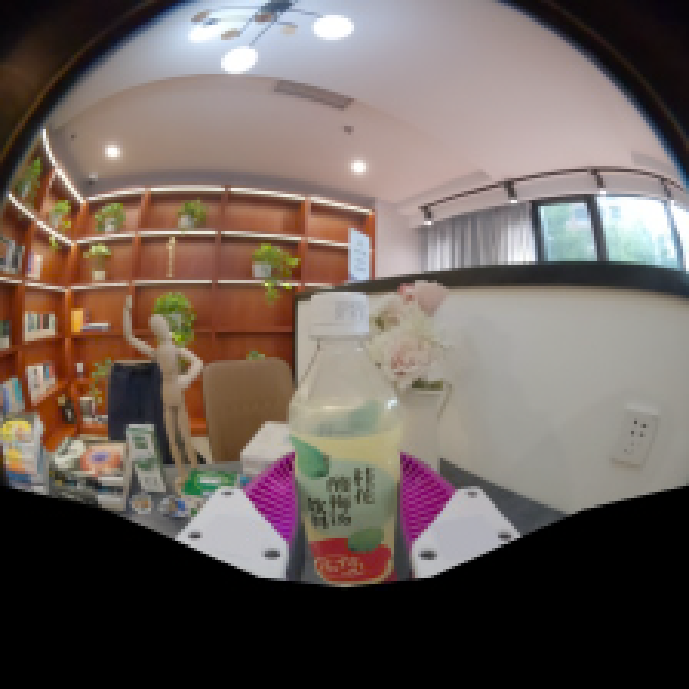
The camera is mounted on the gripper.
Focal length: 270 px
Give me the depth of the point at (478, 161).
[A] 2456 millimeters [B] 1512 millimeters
B
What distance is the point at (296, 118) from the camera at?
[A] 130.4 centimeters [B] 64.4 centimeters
A
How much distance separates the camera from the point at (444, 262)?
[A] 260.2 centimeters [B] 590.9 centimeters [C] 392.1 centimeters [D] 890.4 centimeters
A
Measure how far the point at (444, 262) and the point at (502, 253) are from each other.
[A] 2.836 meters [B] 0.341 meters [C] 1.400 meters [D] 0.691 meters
D
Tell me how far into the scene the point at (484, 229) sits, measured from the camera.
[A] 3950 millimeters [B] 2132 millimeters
B
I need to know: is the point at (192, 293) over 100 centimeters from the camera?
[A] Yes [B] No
A
